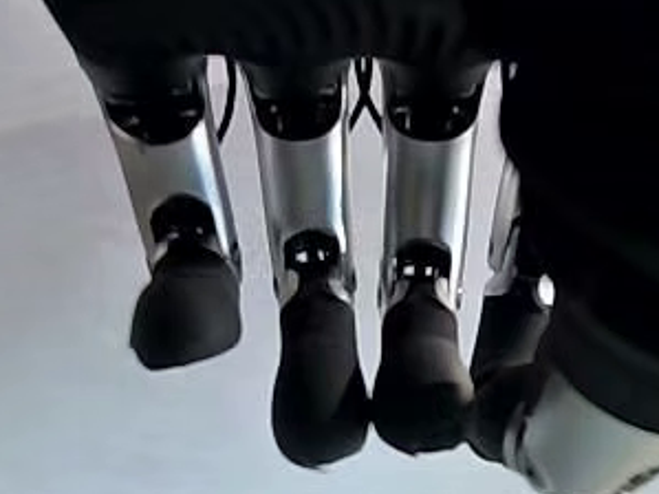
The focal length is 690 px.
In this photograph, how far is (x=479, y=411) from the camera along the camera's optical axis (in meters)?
0.113

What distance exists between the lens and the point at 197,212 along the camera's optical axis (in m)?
0.141

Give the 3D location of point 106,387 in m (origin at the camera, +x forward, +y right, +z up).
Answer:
(1.209, -0.390, -0.248)

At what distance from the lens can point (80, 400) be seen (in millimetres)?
1198

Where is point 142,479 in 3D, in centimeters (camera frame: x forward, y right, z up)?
(118.6, -33.1, -41.0)

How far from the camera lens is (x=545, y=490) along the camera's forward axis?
4.00 inches

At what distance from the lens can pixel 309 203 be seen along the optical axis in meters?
0.155

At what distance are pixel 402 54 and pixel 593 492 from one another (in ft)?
0.221

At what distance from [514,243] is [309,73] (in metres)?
0.051

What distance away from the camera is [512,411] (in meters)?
0.104

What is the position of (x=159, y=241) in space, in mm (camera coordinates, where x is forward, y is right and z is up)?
(142, -34, 1)

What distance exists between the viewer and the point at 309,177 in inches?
6.03

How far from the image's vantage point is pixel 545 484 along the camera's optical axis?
3.94 inches

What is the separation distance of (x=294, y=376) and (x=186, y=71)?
5.6 cm

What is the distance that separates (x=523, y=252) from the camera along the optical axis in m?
0.130
